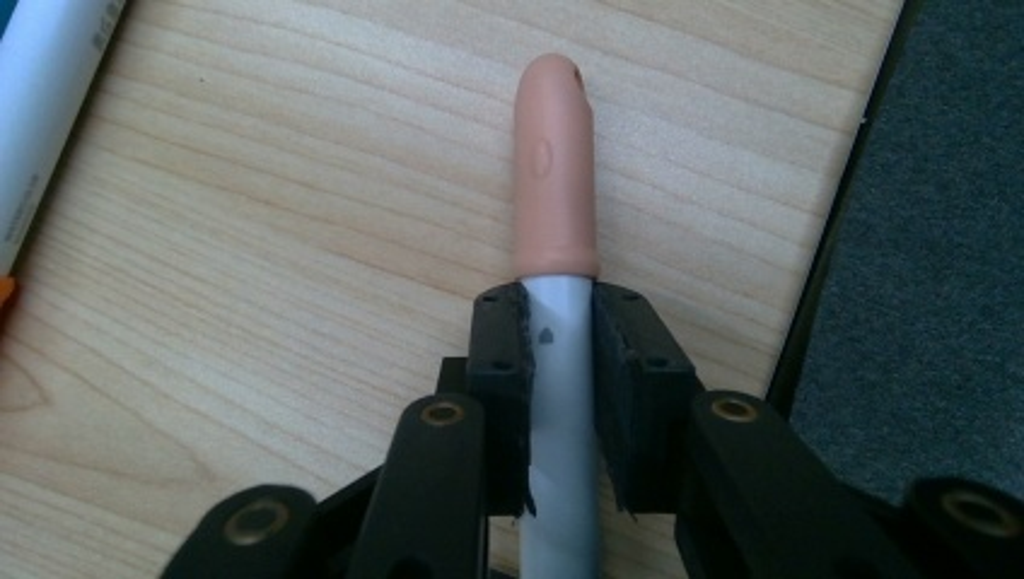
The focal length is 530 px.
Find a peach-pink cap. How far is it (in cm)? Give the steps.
Pixel: (556, 182)
Endpoints: (513, 165), (592, 165)
Span in the image = 592 − 513 = 79 px
True span ≈ 1.4 cm
Distance = focal length × true span / span in the image = 530 × 1.4 / 79 = 9.4 cm
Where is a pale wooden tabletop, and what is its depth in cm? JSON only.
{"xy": [278, 242], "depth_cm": 11.7}
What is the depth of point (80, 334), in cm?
11.5
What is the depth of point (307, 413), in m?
0.113
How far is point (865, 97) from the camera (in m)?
0.119
